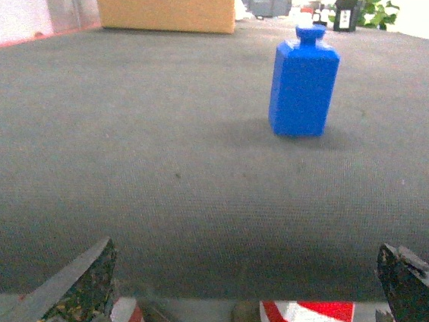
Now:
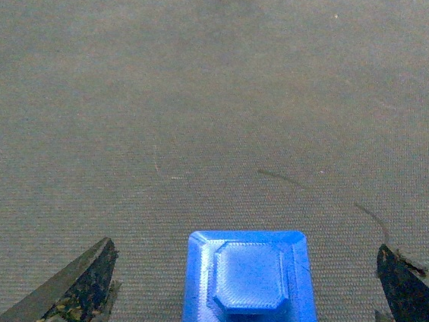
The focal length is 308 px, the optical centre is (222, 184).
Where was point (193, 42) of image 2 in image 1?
[239, 64]
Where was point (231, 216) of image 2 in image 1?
hidden
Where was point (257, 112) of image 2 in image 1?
hidden
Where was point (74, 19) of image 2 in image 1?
[159, 55]
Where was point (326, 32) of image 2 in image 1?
hidden
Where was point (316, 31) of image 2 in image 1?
hidden
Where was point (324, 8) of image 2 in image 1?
hidden
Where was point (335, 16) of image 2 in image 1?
hidden
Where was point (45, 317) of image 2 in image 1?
on the gripper
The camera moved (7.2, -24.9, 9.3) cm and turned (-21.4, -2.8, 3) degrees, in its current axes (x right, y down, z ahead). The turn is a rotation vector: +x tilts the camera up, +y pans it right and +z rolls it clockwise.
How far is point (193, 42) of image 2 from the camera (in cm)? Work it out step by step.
In image 1: (239, 64)
Lens distortion: small
Without the rotation = (239, 64) rotated by (21.4, 2.8, -3) degrees = (249, -102)
Parallax in y = -102 - 42 = -144 px
Pixels from centre = -102 - 184 = -286 px
Depth = (focal length × move down - pixels from centre × move ahead) / parallax = (308 × (-24.9) - (-286) × 9.3) / (-144) = (-7669.2 - (-2659.8)) / (-144) = -5009.4 / (-144) = 34.8 cm
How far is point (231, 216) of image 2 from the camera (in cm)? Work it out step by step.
In image 1: hidden, so can't triangulate
Depth ≈ 20.4 cm
